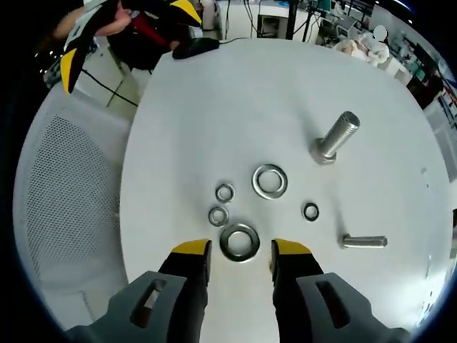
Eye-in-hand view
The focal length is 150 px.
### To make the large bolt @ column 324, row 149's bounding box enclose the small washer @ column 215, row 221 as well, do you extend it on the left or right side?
left

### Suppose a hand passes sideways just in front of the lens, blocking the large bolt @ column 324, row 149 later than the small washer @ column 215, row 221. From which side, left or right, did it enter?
left

